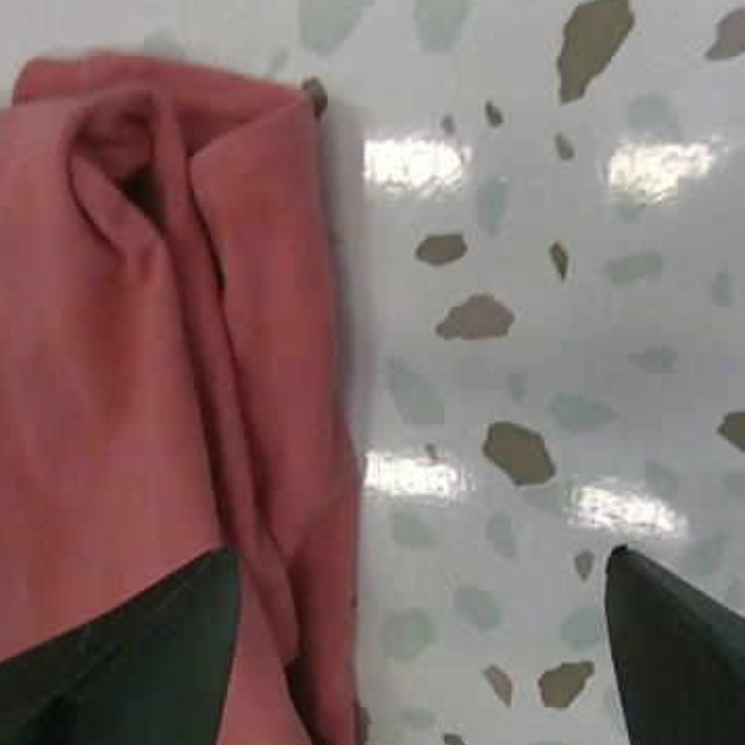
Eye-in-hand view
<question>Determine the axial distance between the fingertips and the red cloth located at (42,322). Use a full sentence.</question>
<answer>The axial distance from the jaws to the red cloth located at (42,322) is 0.085 meters.</answer>
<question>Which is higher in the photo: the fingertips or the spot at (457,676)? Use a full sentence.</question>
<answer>The fingertips are higher in the photo.</answer>
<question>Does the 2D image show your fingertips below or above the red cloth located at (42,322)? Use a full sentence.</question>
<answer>In the 2D image, the fingertips are below the red cloth located at (42,322).</answer>
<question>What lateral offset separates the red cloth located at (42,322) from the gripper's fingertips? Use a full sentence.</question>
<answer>Measured left/right from the fingertips, the red cloth located at (42,322) sits 0.100 meters to the left.</answer>
